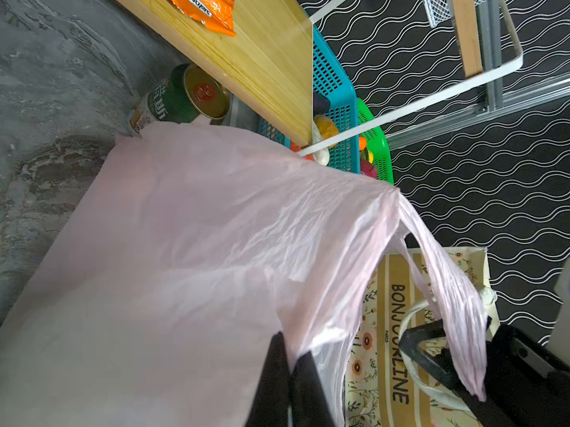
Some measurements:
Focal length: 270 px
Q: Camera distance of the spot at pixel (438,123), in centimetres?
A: The camera is 78.0 cm from the spot at pixel (438,123).
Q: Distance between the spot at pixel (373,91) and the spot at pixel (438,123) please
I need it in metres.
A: It's about 0.249 m.
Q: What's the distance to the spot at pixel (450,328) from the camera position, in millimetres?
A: That's 192 mm.
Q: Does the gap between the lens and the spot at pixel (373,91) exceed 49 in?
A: no
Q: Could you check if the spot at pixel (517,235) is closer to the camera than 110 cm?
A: yes
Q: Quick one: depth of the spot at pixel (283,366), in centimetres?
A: That's 7.8 cm.
